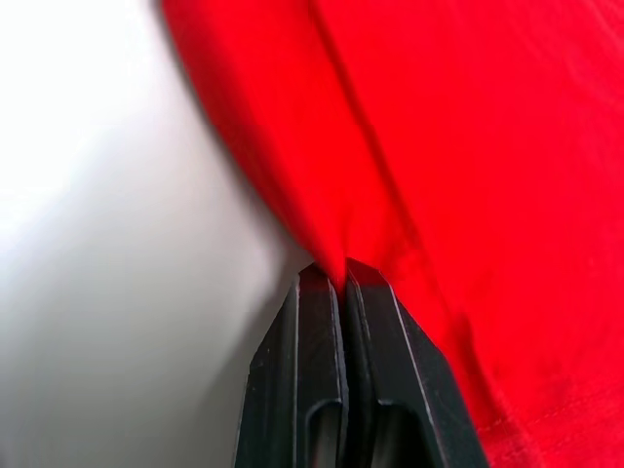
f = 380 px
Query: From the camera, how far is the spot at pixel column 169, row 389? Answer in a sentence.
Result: The estimated depth of the spot at pixel column 169, row 389 from the camera is 0.081 m.
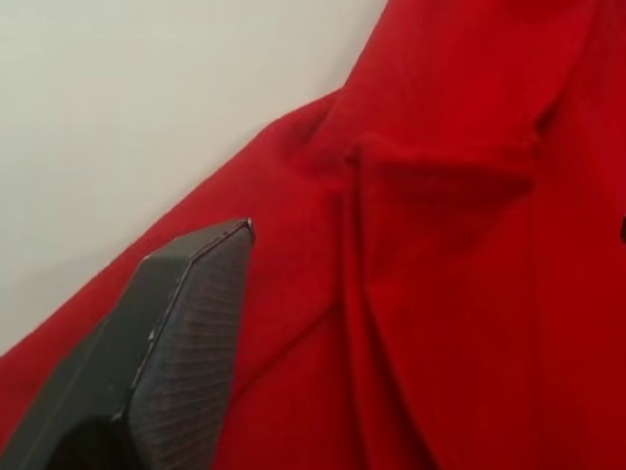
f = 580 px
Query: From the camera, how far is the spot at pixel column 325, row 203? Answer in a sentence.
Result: The estimated depth of the spot at pixel column 325, row 203 from the camera is 0.134 m.
